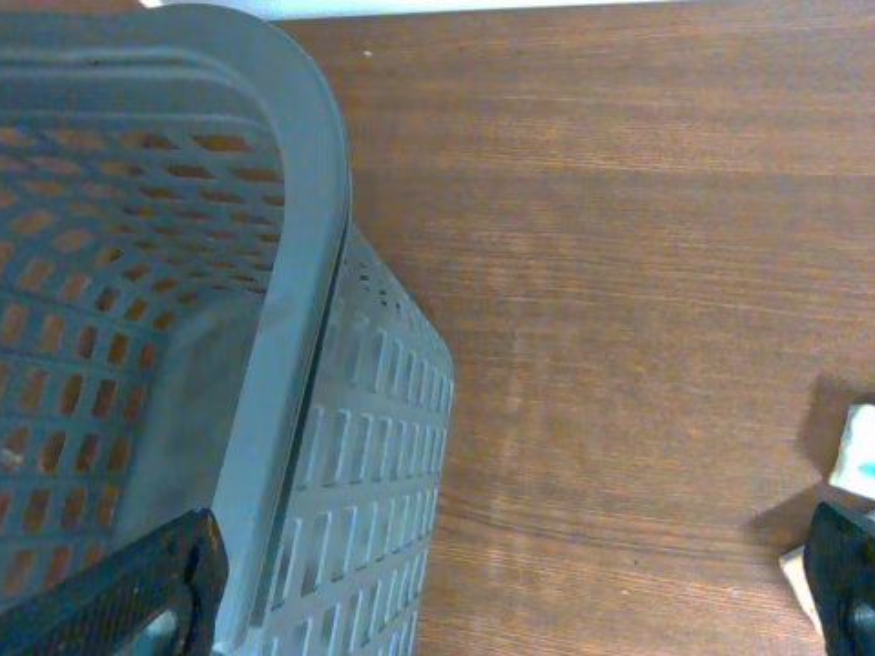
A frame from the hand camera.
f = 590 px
Query: Fingertips: closer than 20cm to the grey perforated plastic basket @ (155,254)?
Result: nope
